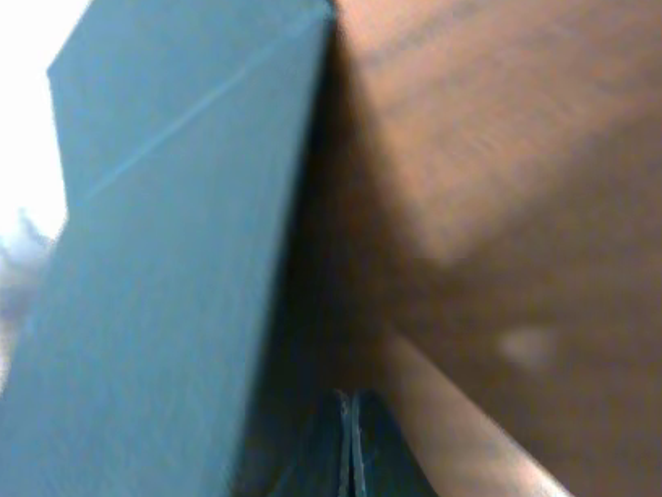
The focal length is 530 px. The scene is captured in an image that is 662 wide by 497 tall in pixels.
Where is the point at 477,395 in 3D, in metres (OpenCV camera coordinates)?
(0.028, 0.028, 0.099)

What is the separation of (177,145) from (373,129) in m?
0.082

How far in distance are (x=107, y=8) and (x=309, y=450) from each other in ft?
0.664

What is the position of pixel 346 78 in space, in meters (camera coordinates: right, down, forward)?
(0.004, -0.038, 0.116)

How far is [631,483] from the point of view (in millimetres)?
80

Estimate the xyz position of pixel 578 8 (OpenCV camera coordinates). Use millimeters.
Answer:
(38, -37, 79)

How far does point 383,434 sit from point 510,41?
0.222ft

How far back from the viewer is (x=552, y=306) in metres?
0.087

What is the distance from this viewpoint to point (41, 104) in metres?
0.281

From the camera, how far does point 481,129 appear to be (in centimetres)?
9.4

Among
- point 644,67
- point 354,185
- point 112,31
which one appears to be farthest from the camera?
point 112,31

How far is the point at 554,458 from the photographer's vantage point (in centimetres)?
8.9

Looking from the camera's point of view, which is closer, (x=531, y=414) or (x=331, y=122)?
(x=531, y=414)

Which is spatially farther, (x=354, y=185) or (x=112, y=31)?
(x=112, y=31)

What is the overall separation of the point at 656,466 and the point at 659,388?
0.012m

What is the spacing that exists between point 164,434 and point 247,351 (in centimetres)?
2.5

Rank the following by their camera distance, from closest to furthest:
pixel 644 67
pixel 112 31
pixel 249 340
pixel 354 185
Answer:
pixel 644 67, pixel 249 340, pixel 354 185, pixel 112 31

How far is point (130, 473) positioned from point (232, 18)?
0.383ft

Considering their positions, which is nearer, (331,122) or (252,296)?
(252,296)

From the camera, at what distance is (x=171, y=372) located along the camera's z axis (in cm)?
11.1

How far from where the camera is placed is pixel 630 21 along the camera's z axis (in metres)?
0.074

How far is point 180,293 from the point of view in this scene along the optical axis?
4.92 inches

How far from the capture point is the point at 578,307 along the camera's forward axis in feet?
0.276
